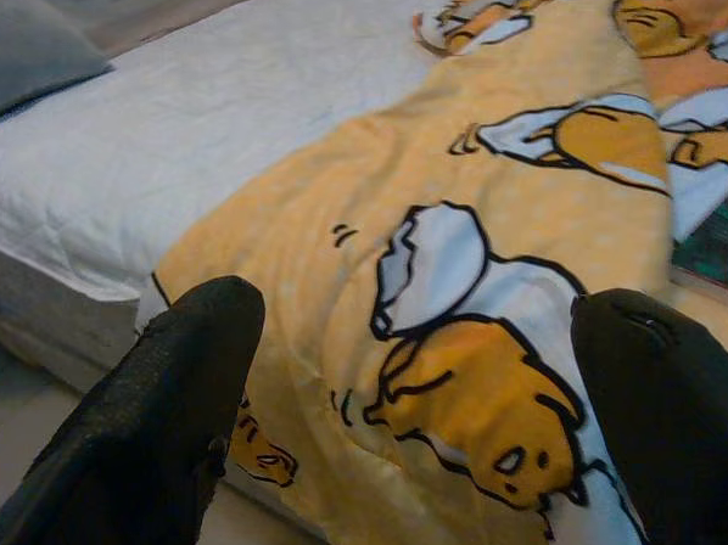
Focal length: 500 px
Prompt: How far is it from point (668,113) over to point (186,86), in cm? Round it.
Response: They're about 75 cm apart.

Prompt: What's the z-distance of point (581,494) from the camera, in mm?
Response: Roughly 272 mm.

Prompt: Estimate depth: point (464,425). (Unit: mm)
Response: About 317 mm from the camera.

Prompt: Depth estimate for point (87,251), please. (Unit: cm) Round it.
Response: Point (87,251) sits about 61 cm away.

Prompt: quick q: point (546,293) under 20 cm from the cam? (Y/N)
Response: N.

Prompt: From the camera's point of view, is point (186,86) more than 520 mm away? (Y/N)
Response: Y.

